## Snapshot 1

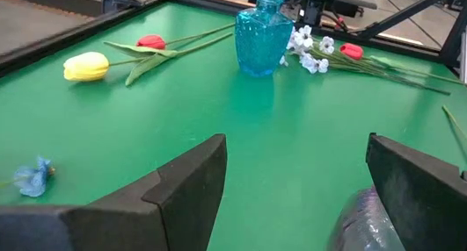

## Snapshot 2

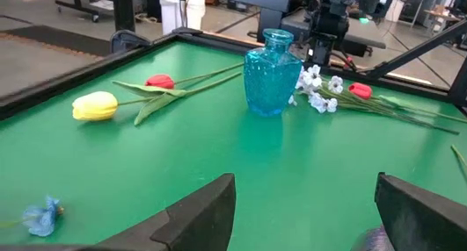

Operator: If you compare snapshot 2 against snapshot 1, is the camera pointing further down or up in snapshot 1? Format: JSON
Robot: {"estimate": "down"}
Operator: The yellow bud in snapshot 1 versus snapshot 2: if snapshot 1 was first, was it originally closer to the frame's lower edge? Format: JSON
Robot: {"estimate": "no"}
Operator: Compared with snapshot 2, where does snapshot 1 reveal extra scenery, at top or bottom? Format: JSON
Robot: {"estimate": "bottom"}
